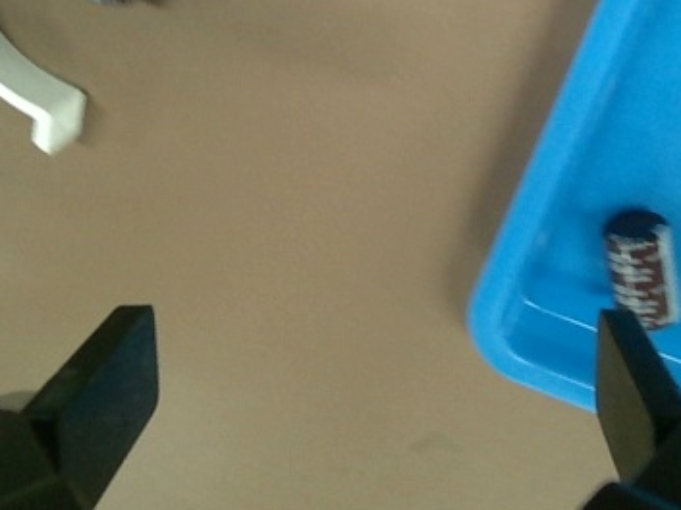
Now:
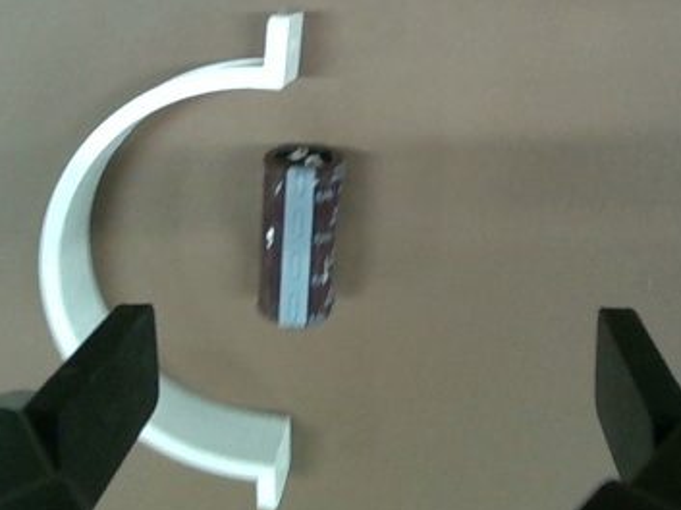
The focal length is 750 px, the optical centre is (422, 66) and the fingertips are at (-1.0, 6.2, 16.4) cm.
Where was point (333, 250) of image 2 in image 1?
out of view
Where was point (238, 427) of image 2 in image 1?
[41, 82]
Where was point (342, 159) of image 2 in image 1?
out of view
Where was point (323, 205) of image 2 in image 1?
out of view
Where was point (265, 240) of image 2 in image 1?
out of view
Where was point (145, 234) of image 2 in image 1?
out of view
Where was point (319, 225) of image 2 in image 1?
out of view
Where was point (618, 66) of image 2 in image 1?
out of view
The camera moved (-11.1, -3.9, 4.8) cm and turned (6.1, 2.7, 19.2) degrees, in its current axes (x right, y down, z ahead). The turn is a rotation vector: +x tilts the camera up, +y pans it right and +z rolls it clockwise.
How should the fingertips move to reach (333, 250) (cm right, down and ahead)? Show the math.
Match in image 1: out of view, so can't triangulate
Estimated depth ≈ 29.8 cm
Right of the camera = (x − centre x) × depth ÷ focal length = (333 − 422) × 29.8 ÷ 750 = -3.5 cm
Down from the camera = (y − centre y) × depth ÷ focal length = (250 − 66) × 29.8 ÷ 750 = 7.3 cm
From the fingertips = (right, down, depth) − fingertips = (-3.5, 7.3, 29.8) − (-1.0, 6.2, 16.4) = (-2.5, 1.1, 13.4) cm
Would the fingertips close on that exact spot? no
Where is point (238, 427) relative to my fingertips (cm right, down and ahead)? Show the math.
Match in image 1: (41, 82)
Lens distortion: small
With the camera's turn undone = (41, 82) rotated by (-6.1, -2.7, -19.2) degrees = (30, 299)
Shift in x = 30 − 238 = -208 px
Pixels from centre = 30 − 422 = -392 px
Depth = (focal length × move right − pixels from centre × move ahead) ÷ shift = (750 × (-11.1) − (-392) × 4.8) ÷ (-208) = (-8325 − (-1881.6)) ÷ (-208) = -6443.4 ÷ (-208) = 31.0 cm
Right of the camera ≈ -7.7 cm
Down from the camera ≈ 15.1 cm
From the fingertips = (right, down, depth) − fingertips = (-7.7, 15.1, 31.0) − (-1.0, 6.2, 16.4) = (-6.7, 8.9, 14.6) cm
Would the fingertips close on that exact spot? no
